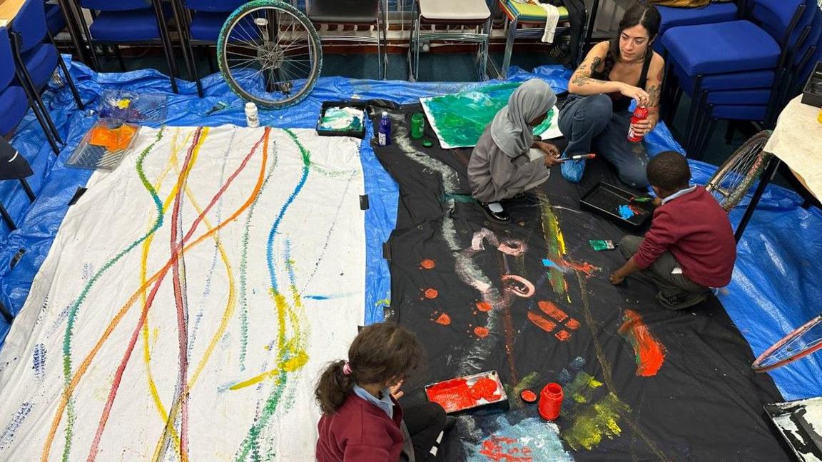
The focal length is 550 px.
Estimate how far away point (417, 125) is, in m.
3.60
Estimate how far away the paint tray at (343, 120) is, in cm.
370.1
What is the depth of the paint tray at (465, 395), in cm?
219.9
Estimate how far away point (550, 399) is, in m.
2.11
